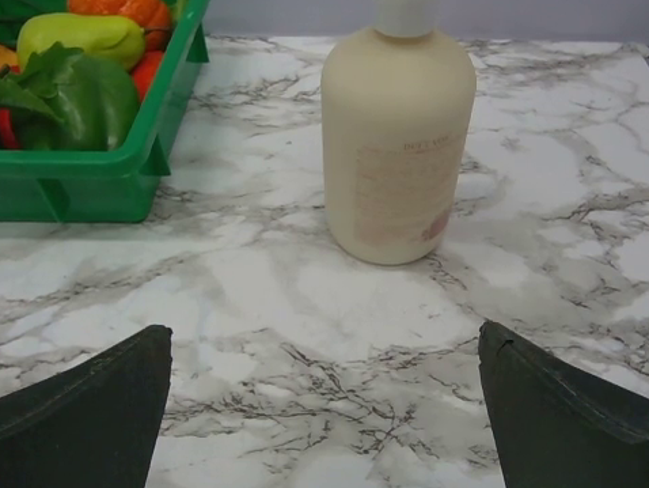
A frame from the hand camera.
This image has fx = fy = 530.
Q1. The spot at (412, 369) is how far from the camera?
A1. around 0.276 m

Q2. The spot at (492, 124) is how far from the camera?
A2. around 0.418 m

Q3. The spot at (281, 303) is how far from the camera?
A3. around 0.307 m

Q4. The spot at (246, 74) is how far from the camera?
A4. around 0.475 m

Q5. The spot at (59, 192) is how far from the camera?
A5. around 0.327 m

Q6. The spot at (109, 371) is how far from the camera?
A6. around 0.111 m

